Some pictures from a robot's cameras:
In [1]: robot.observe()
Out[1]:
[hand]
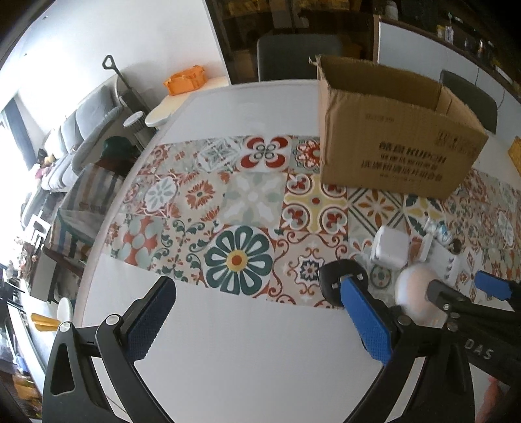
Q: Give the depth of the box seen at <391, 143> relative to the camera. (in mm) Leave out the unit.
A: 182
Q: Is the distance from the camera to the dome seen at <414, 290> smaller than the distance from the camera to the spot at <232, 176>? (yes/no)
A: Yes
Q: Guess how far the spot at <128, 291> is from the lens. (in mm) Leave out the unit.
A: 252
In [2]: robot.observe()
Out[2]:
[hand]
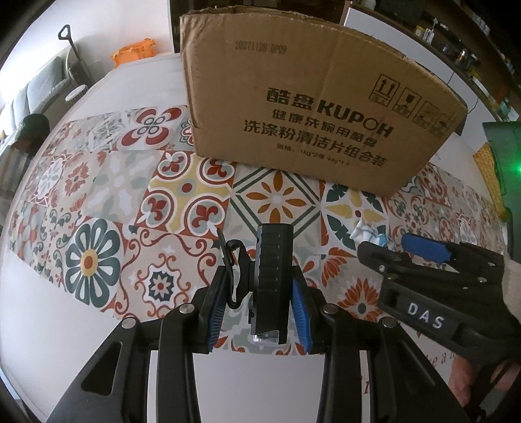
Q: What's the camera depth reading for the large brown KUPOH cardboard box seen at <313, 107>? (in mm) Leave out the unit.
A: 126
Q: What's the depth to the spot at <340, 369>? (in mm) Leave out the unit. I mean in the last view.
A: 45
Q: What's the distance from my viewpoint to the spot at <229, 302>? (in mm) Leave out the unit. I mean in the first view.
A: 224
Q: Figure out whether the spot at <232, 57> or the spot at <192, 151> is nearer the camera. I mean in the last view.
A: spot at <232, 57>
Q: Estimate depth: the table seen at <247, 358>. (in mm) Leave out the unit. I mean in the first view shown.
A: 188
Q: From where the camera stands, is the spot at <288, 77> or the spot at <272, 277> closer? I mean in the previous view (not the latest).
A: spot at <272, 277>
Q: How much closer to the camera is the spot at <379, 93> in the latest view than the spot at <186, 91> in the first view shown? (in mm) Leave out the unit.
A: 1095
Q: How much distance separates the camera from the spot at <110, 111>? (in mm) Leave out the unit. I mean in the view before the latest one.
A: 1260
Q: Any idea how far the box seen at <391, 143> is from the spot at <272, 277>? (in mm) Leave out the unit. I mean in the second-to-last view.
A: 214
